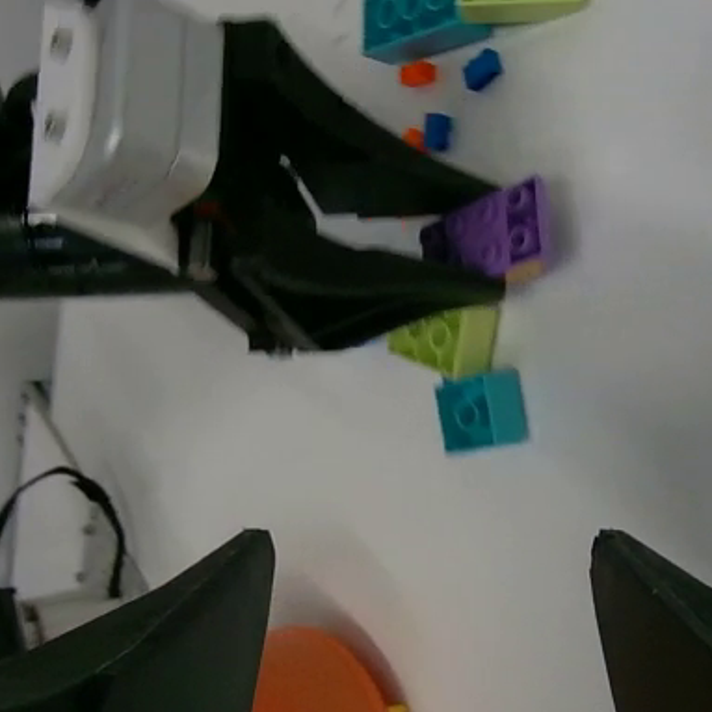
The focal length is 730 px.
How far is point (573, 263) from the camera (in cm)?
29.5
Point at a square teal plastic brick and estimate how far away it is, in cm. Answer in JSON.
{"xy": [413, 19], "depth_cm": 31.2}
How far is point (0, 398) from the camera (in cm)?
84.2
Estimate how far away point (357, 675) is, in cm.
38.8
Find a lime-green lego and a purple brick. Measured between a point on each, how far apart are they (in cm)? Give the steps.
Lime-green lego: at (450, 344), depth ≈ 32.0 cm
Purple brick: at (499, 235), depth ≈ 27.7 cm
Difference in the image plane ≈ 4.0 cm
Depth difference = 32.0 - 27.7 = 4.3 cm
Distance = sqrt(difference in the image plane^2 + depth difference^2) = sqrt(4.0^2 + 4.3^2) = 5.9 cm
